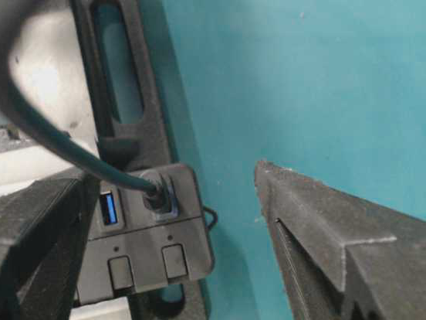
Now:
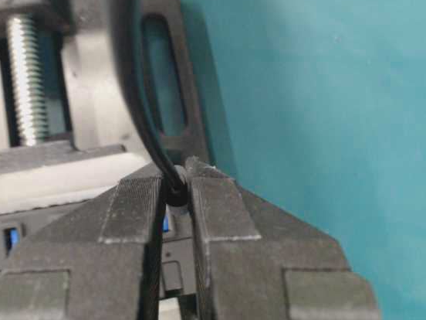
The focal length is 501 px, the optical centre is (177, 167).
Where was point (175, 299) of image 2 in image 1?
[125, 298]
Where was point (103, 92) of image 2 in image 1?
[48, 78]
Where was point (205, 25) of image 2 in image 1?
[162, 7]
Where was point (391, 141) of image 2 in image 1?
[365, 122]
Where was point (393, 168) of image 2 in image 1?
[368, 152]
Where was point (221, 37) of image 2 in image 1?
[180, 19]
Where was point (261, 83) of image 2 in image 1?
[223, 66]
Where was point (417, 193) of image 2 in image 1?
[395, 177]
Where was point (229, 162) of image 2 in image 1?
[192, 151]
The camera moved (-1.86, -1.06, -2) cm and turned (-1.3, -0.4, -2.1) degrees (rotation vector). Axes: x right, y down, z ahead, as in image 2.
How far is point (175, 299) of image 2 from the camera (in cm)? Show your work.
Match in image 1: (125, 298)
Lens distortion: small
Without the rotation = (125, 298) rotated by (1.3, 0.4, 2.1) degrees = (124, 284)
Shift in x = 124 - 175 = -51 px
Pixels from centre = 124 - 177 = -53 px
Depth = (focal length * move right - pixels from centre * move ahead) / shift = (501 * (-1.86) - (-53) * (-2)) / (-51) = (-931.86 - 106) / (-51) = -1037.86 / (-51) = 20.4 cm
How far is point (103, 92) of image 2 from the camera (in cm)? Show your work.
Match in image 1: (48, 78)
Lens distortion: small
Without the rotation = (48, 78) rotated by (1.3, 0.4, 2.1) degrees = (55, 62)
Shift in x = 55 - 103 = -48 px
Pixels from centre = 55 - 177 = -122 px
Depth = (focal length * move right - pixels from centre * move ahead) / shift = (501 * (-1.86) - (-122) * (-2)) / (-48) = (-931.86 - 244) / (-48) = -1175.86 / (-48) = 24.5 cm
